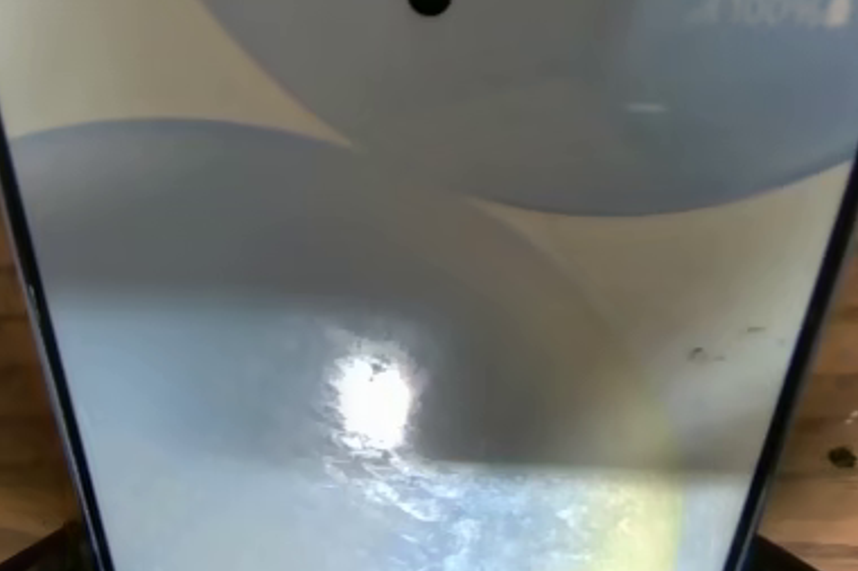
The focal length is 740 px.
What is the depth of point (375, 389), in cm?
6.9
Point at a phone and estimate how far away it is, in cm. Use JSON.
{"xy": [432, 159], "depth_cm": 5.9}
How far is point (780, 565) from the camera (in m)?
0.079
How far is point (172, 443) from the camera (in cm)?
7.3
